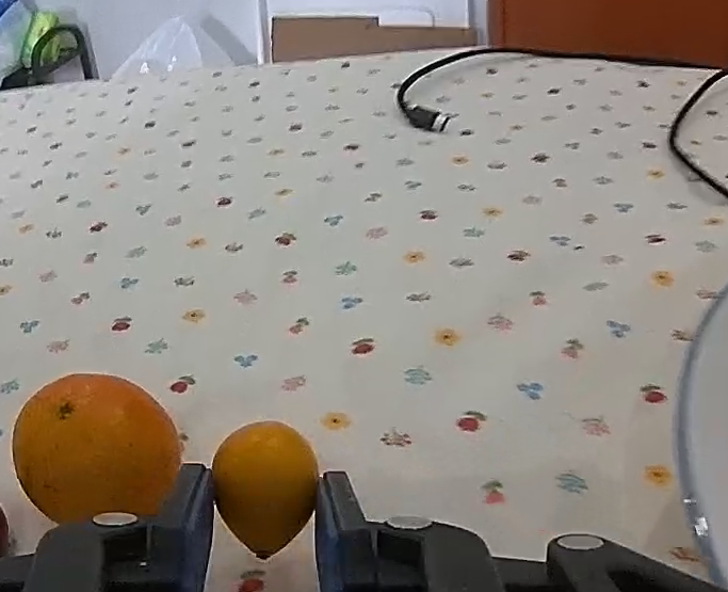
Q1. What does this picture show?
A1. A dark gripper holds a small yellow-orange fruit above a table with a patterned cloth, next to a larger orange fruit.

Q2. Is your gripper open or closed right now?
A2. Closed around a small fruit

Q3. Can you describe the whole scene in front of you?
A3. A table is covered with a pale cloth printed with small colorful fruits and flowers, and my gripper has a small yellow-orange fruit between its fingers. A larger orange fruit sits to the left, and part of a white, rounded dish is visible at the right edge. A black cable lies across the far side of the table, with a clear plastic bag and a brown cardboard piece in the background.

Q4. The spot at pixel column 607, row 162 — depth? (Unit: mm) Roughly is fine.
A4. 350

